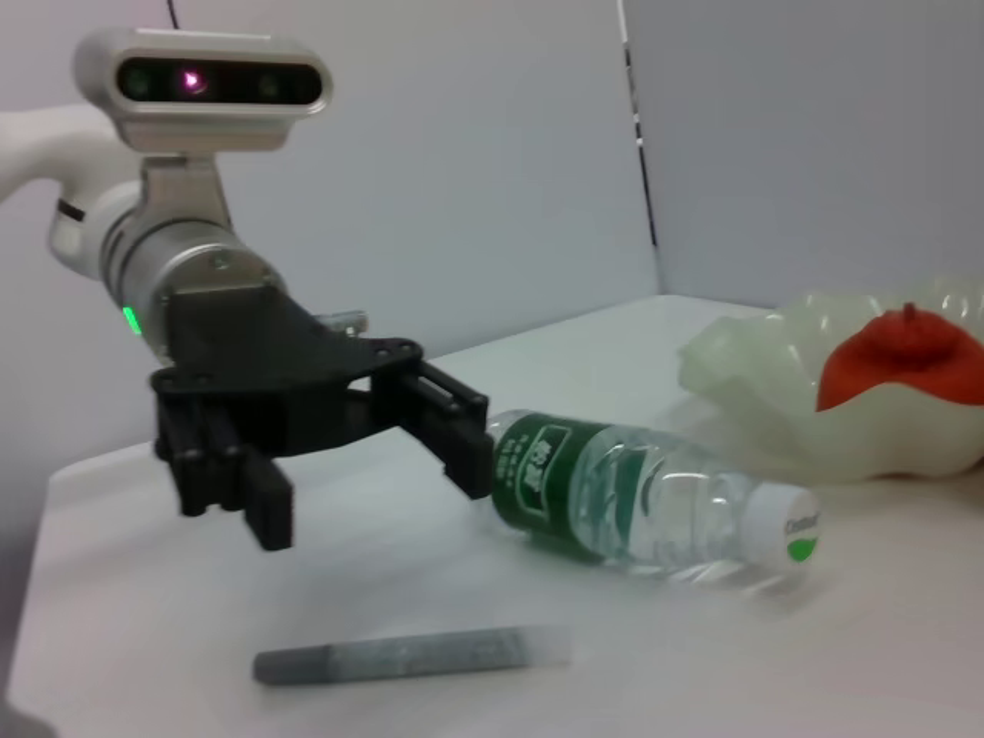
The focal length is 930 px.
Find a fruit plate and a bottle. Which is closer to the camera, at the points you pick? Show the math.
Fruit plate: at (774, 411), depth ≈ 43.9 cm
Bottle: at (637, 498), depth ≈ 38.7 cm
Compare the depths: 38.7 < 43.9
Closer: bottle
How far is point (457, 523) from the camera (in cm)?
50.0
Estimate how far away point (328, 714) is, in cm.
35.2
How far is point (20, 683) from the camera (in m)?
0.423
